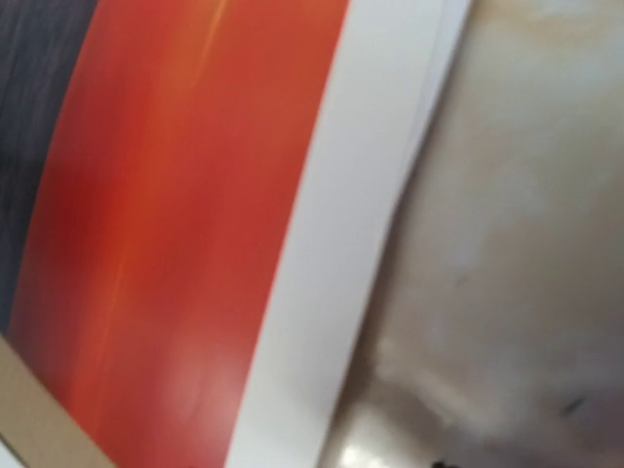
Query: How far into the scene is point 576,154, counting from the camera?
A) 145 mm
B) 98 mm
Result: B
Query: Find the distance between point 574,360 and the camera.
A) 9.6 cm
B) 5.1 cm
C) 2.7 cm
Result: A
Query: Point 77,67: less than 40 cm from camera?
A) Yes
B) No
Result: A
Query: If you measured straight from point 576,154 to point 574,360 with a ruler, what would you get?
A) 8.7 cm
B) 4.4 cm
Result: B
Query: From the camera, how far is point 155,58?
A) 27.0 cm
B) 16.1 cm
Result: B
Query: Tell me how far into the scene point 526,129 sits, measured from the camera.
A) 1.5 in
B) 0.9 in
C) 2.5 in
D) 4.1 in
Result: D
